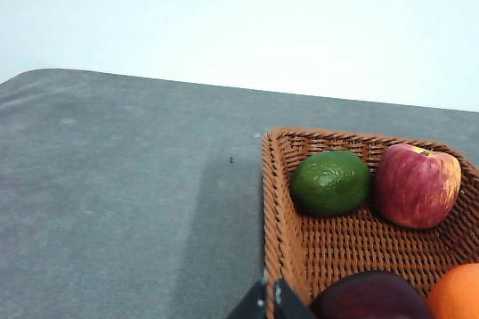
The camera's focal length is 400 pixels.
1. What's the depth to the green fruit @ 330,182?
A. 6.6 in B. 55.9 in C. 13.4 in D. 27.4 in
C
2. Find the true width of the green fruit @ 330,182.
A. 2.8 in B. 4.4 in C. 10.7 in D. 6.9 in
A
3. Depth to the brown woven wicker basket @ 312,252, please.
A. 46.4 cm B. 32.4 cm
B
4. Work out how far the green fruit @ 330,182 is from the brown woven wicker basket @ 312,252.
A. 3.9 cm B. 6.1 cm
B
